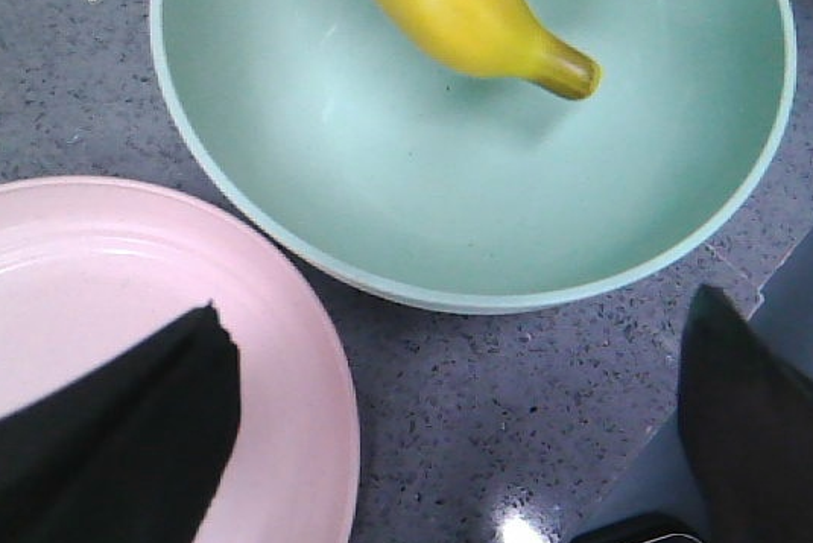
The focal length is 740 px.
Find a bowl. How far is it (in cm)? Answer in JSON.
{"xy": [480, 190], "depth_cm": 29.2}
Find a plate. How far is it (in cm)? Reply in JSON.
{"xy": [132, 283], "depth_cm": 27.1}
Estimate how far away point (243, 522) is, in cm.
24.5
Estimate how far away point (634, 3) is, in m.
0.29
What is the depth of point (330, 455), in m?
0.24
